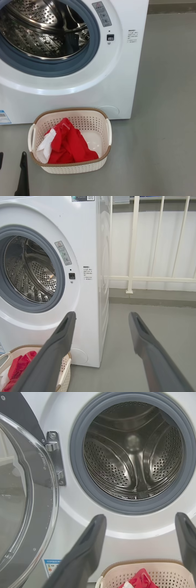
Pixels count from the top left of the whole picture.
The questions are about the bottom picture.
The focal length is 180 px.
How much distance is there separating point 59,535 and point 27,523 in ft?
0.663

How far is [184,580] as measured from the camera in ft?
1.621

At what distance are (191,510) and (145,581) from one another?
233 millimetres

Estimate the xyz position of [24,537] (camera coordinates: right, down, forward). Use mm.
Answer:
(-133, 88, 374)

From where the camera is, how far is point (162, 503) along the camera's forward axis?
488mm

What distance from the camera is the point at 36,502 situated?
367mm

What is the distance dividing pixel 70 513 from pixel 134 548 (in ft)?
0.725

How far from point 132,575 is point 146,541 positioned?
0.127 m

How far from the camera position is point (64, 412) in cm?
43.3

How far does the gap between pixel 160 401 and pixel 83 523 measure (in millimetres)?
384

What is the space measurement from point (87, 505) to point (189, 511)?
29.8cm

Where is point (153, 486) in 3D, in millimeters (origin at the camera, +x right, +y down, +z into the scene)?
(156, -8, 485)

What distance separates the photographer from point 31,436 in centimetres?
29.5

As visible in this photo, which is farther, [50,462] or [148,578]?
[148,578]

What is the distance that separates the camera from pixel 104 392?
15.72 inches

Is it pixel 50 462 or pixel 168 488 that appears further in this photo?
pixel 168 488

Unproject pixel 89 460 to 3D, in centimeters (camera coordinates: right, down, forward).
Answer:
(-2.1, -7.9, 49.3)

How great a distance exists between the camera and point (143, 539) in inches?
20.77

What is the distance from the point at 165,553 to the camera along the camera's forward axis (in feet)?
1.759

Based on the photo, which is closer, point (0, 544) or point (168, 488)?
point (0, 544)

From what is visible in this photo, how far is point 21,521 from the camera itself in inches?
14.77
